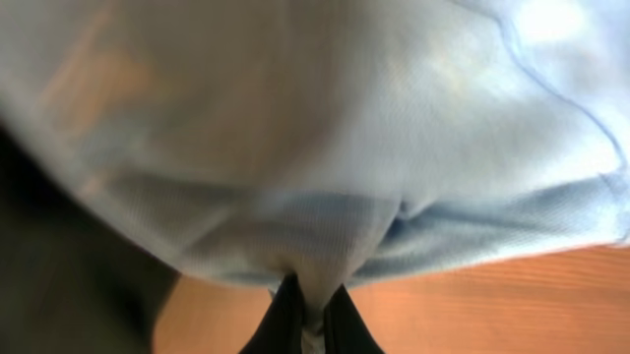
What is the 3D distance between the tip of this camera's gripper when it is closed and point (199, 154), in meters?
0.058

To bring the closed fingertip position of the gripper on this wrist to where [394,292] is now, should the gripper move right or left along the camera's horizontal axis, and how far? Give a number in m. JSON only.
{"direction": "right", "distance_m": 0.038}

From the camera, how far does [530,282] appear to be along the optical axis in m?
0.145

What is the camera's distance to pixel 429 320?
0.156 m

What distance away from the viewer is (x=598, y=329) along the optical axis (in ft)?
0.515

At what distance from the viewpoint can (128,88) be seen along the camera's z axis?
0.339 feet

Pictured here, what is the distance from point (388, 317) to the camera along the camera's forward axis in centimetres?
15.5

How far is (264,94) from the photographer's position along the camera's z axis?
0.104m

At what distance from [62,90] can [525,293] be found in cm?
20.3

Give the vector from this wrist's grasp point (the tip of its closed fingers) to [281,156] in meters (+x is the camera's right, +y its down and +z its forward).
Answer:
(-0.011, -0.041, 0.010)

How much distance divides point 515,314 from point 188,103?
0.172 metres

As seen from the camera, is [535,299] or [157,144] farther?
[535,299]

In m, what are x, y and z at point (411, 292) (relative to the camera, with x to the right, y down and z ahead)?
(0.045, 0.054, 0.149)

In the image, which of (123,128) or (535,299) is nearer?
(123,128)

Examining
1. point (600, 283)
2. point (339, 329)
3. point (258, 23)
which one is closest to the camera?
point (339, 329)

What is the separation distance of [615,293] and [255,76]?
18.6 centimetres

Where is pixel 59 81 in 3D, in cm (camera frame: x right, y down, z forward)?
(-8.2, -3.1, 10.1)

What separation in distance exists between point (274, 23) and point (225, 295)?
12.5 cm

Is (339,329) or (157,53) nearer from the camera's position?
(339,329)

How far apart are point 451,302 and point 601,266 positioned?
66 millimetres

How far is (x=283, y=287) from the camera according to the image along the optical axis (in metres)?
0.083

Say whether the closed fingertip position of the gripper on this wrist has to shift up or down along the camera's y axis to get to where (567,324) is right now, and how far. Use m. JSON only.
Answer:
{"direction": "down", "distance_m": 0.038}

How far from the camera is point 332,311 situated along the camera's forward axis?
70mm

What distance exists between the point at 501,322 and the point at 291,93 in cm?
14.8

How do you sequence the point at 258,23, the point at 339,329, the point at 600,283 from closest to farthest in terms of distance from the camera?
the point at 339,329
the point at 258,23
the point at 600,283

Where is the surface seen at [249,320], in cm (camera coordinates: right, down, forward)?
(-3.4, 7.3, 16.4)

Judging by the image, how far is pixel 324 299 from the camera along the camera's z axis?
0.080 metres
